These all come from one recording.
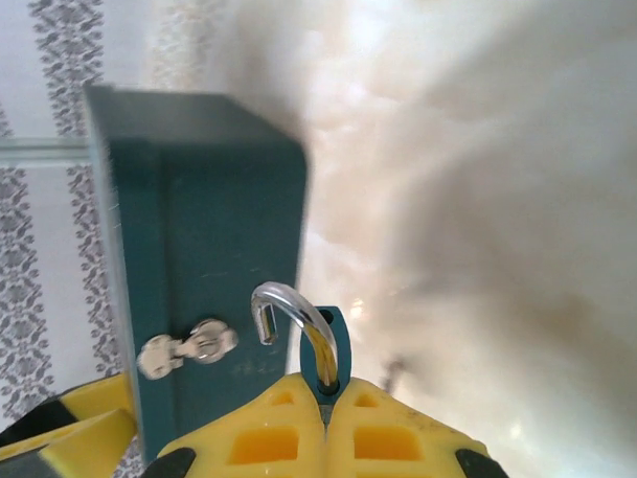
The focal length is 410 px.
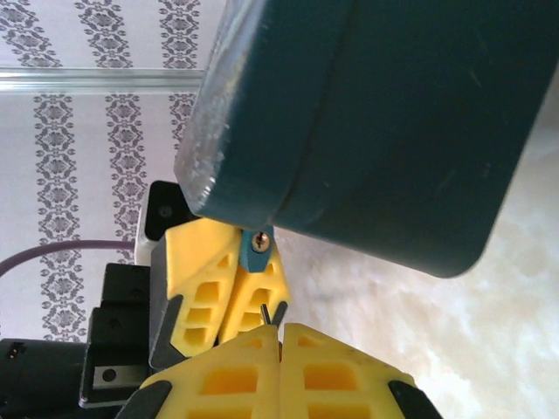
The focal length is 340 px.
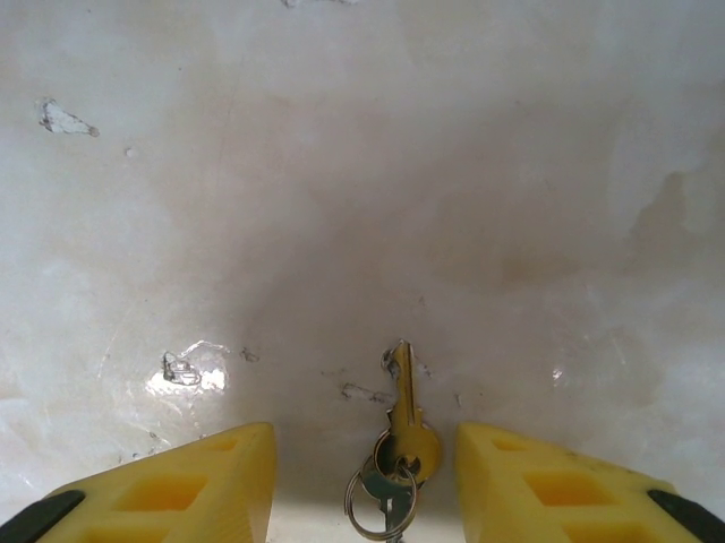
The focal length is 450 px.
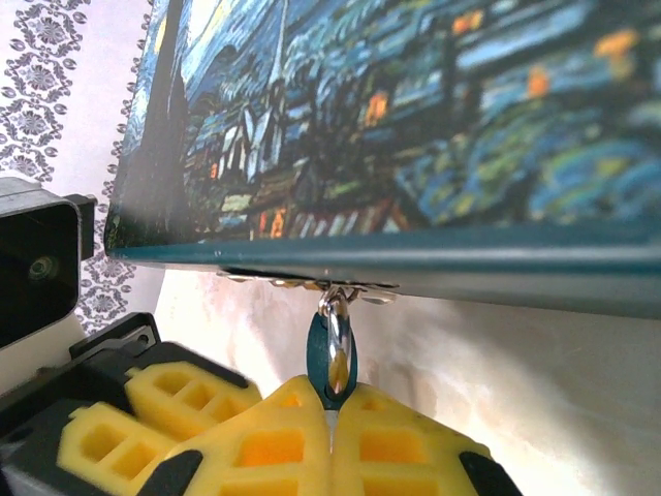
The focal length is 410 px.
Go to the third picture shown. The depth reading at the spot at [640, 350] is 86 mm.
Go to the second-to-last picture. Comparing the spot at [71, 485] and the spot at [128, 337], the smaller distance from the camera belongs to the spot at [71, 485].
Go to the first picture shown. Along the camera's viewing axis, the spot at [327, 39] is 147 mm out.
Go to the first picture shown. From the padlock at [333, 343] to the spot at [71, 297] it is 768 mm.
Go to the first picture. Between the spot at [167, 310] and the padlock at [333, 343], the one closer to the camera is the padlock at [333, 343].
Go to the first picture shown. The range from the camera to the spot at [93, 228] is 759 mm.
